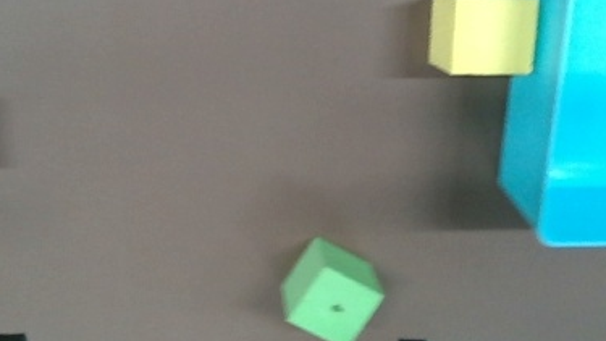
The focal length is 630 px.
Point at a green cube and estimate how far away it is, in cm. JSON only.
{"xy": [332, 291], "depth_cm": 52.9}
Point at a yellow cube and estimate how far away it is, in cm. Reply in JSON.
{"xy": [483, 33], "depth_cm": 47.7}
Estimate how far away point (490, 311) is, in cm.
60.7
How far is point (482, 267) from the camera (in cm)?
59.4
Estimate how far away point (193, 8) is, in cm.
52.3
